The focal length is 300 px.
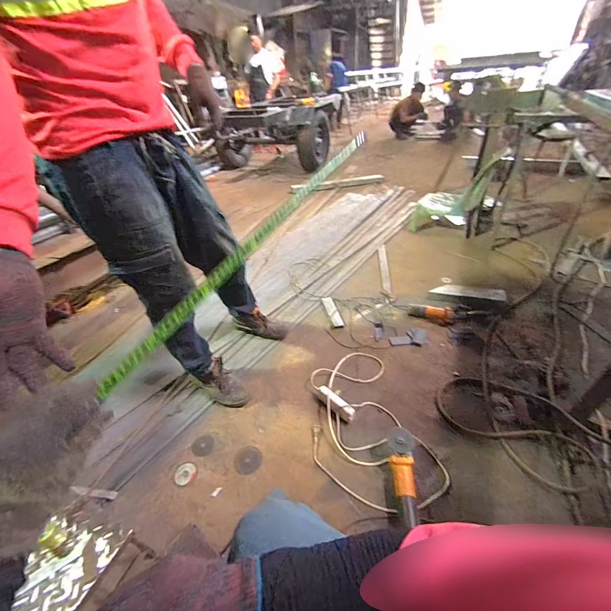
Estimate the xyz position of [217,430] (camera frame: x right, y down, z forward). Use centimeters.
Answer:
(-33.4, 47.7, 114.3)

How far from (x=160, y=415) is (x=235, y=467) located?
15.76 inches

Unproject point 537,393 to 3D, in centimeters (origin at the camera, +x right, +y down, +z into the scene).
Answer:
(88.2, 33.4, 114.2)

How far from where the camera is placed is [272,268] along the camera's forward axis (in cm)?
211.2

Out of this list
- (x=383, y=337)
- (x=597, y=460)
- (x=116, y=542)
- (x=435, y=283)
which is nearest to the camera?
(x=116, y=542)

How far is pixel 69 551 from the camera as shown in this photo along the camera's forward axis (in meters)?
0.710

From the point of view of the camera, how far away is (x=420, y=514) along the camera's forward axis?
2.799ft

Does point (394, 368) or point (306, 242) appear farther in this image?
point (306, 242)

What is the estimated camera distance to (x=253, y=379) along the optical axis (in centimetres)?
134.8

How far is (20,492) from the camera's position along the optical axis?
267 millimetres

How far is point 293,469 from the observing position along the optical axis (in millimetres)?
1001

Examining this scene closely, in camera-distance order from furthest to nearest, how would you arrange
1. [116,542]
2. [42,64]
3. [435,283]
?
[435,283], [116,542], [42,64]

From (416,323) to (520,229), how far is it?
5.106 ft

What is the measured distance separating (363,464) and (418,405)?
1.149 ft

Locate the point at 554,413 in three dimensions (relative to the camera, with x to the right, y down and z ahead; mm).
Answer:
(877, 382, 1057)

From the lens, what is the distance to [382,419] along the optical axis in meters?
1.134

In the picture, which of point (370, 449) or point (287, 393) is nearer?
point (370, 449)

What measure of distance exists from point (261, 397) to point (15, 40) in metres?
1.159

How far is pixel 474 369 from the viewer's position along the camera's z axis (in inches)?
50.97

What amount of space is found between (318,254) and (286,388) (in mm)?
1205

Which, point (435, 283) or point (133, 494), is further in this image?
point (435, 283)

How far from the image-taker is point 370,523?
87.3cm

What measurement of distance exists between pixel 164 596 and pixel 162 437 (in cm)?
96.9
